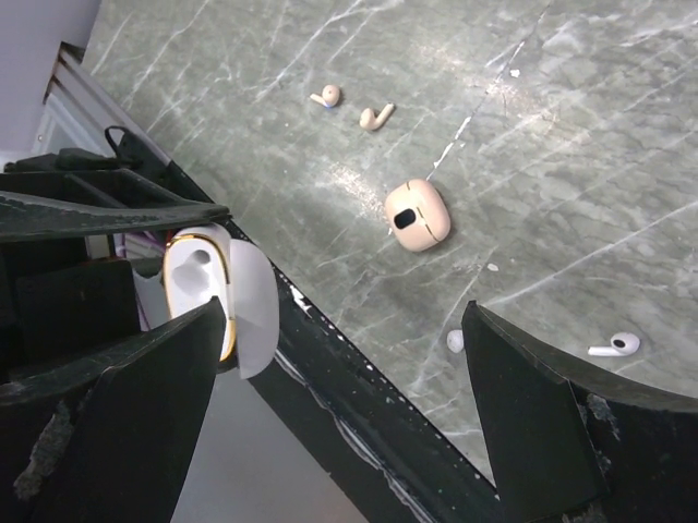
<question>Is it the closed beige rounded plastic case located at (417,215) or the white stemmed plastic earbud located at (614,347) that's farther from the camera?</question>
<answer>The closed beige rounded plastic case is deeper.</answer>
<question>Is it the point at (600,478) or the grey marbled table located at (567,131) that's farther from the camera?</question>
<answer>The grey marbled table located at (567,131) is deeper.</answer>
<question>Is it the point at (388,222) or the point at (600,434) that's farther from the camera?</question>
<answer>The point at (388,222) is deeper.</answer>
